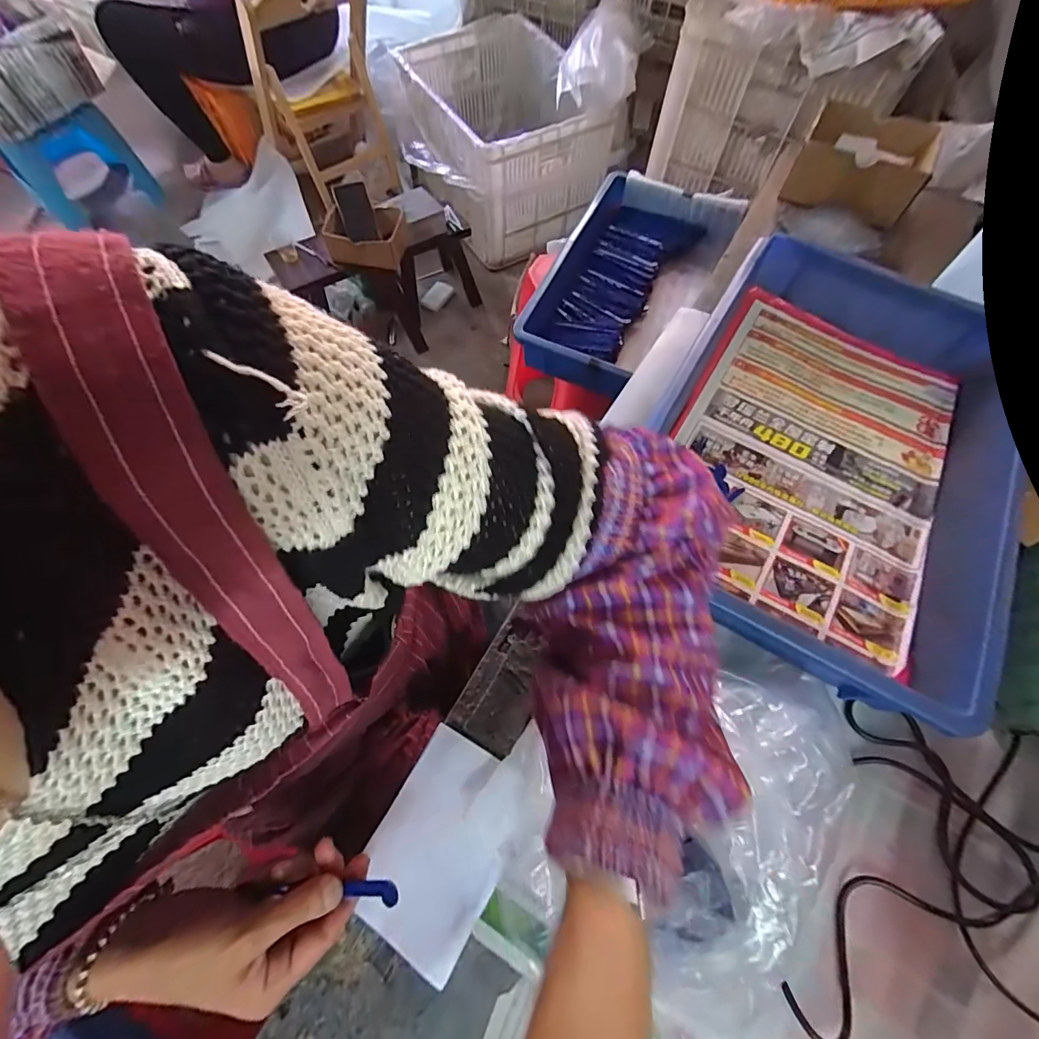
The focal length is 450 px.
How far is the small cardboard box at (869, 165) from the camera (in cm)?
63.2
